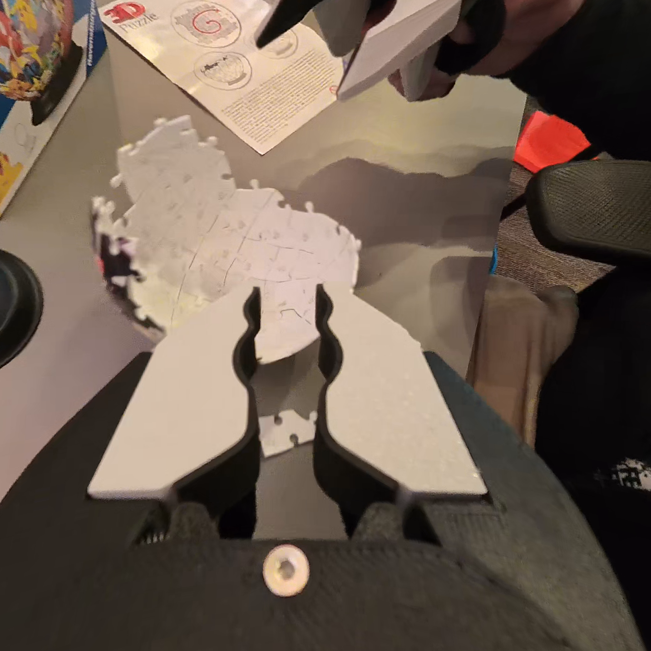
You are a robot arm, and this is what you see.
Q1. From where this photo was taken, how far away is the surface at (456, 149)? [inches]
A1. About 14.0 inches

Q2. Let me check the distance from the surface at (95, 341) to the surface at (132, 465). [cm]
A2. About 19.0 centimeters

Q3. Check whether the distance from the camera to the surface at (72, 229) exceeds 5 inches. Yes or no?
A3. Yes

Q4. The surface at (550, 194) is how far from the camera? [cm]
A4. About 27.4 centimeters

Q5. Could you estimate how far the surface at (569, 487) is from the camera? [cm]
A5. About 24.0 centimeters

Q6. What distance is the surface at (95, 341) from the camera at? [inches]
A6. About 8.5 inches

